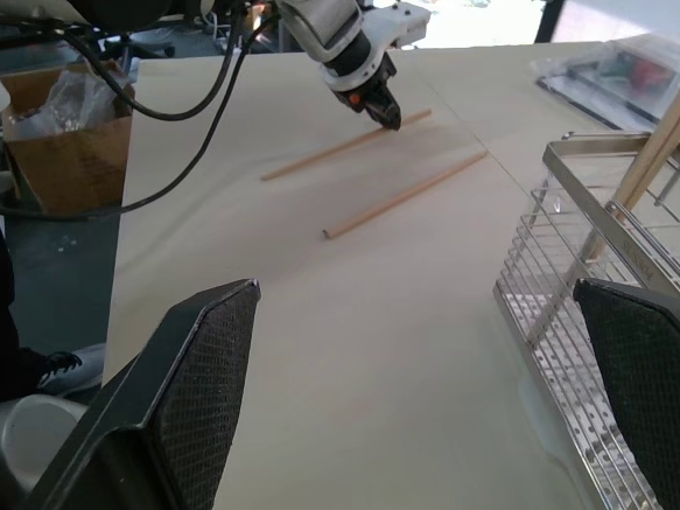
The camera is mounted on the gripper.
(1) Depth reading at the surface at column 146, row 269?
Solution: 36.9 centimeters.
(2) What's the distance from my viewpoint to the surface at column 281, row 260?
Solution: 38.1 centimeters.
(3) Range to the surface at column 359, row 75?
Solution: 45.2 centimeters.
